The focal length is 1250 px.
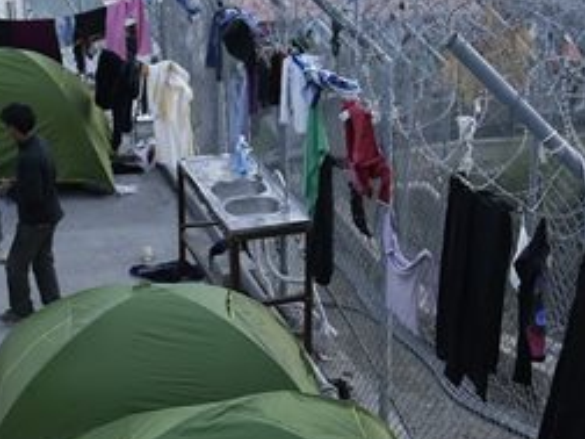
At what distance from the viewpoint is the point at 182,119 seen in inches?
439

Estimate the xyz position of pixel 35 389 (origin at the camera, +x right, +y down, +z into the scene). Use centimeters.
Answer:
(-124, 82, 597)

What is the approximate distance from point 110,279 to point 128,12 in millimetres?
3946

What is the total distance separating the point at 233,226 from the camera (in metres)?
7.84

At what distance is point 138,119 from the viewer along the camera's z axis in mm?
13813

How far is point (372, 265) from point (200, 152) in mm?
4345

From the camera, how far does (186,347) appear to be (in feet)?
20.0

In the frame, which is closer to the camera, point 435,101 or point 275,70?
point 275,70

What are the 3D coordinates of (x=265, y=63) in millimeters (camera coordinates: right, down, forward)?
(-186, -1058, 8539)

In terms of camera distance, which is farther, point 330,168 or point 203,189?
point 203,189

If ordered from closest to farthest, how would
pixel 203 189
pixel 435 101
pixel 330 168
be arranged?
pixel 330 168 < pixel 203 189 < pixel 435 101

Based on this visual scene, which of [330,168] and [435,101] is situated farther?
[435,101]

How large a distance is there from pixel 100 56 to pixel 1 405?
6.33 meters

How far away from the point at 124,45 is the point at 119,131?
3.53 ft

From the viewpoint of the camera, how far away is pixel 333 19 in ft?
23.0

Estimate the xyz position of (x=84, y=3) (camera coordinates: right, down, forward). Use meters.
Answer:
(-3.43, -3.55, 20.55)

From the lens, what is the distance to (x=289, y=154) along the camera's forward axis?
8109 millimetres

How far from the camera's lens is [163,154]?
460 inches

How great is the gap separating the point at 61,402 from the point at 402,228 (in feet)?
6.86

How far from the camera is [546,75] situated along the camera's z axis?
835 cm

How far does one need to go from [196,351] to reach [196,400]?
0.25 meters

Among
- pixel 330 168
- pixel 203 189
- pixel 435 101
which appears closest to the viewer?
pixel 330 168

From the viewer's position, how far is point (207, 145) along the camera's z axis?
11986 millimetres
